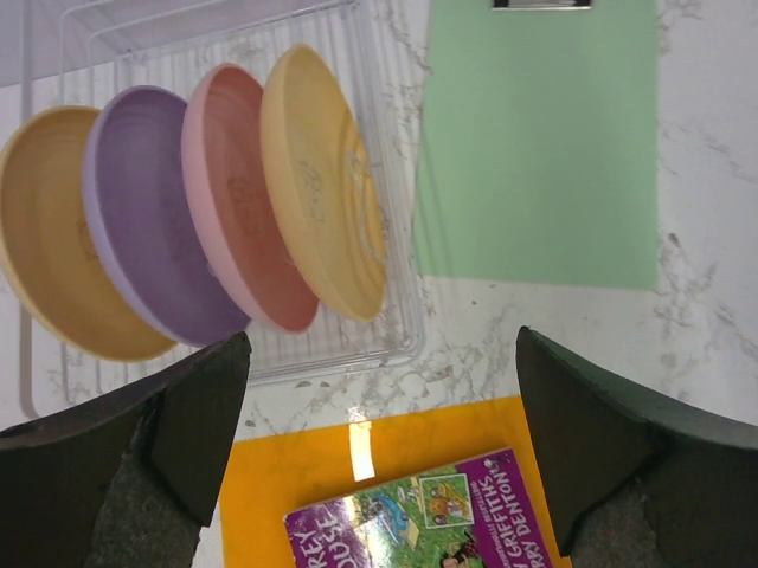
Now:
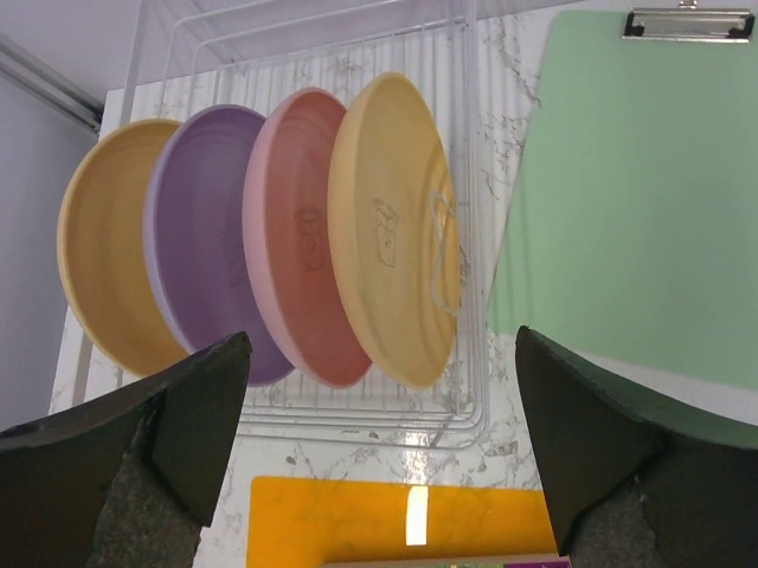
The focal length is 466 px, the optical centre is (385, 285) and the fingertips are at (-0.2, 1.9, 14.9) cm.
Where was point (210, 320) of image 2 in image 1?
[160, 291]
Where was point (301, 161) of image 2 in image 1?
[226, 135]
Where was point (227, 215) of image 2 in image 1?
[160, 193]
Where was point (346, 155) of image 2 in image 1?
[274, 124]
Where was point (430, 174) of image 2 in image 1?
[344, 138]
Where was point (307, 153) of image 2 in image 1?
[229, 127]
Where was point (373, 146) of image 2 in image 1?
[293, 111]
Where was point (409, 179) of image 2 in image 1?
[326, 143]
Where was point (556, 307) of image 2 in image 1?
[468, 247]
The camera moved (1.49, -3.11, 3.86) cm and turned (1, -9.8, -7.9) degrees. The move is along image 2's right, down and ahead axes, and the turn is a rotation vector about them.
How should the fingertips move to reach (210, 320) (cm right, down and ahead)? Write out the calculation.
In image 1: (160, 291)
Lens distortion: small
With the camera's turn undone = (160, 291) rotated by (-1, 9.8, 7.9) degrees = (252, 275)
Disparity in y = 275 - 320 = -45 px
Pixels from centre = 275 - 285 = -10 px
Depth = (focal length * move down - pixels from centre * move ahead) / disparity = (466 * (-3.11) - (-10) * 3.86) / (-45) = (-1449.26 - (-38.6)) / (-45) = -1410.66 / (-45) = 31.3 cm
Right of the camera ~ -11.9 cm
Down from the camera ~ 2.3 cm
Offset = (right, down, depth) - fingertips = (-11.9, 2.3, 31.3) - (-0.2, 1.9, 14.9) = (-11.7, 0.4, 16.4) cm
Between the fingers? no
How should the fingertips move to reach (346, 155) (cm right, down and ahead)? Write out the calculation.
In image 1: (274, 124)
Lens distortion: small
With the camera's turn undone = (274, 124) rotated by (-1, 9.8, 7.9) degrees = (378, 128)
Disparity in x = 378 - 346 = 32 px
Pixels from centre = 378 - 385 = -7 px
Depth = (focal length * move right - pixels from centre * move ahead) / disparity = (466 * 1.49 - (-7) * 3.86) / 32 = (694.34 - (-27.02)) / 32 = 721.36 / 32 = 22.5 cm
Right of the camera = (x - centre x) * depth / focal length = (346 - 385) * 22.5 / 466 = -1.9 cm
Down from the camera = (y - centre y) * depth / focal length = (155 - 285) * 22.5 / 466 = -6.3 cm
Offset = (right, down, depth) - fingertips = (-1.9, -6.3, 22.5) - (-0.2, 1.9, 14.9) = (-1.7, -8.2, 7.6) cm
Between the fingers? no
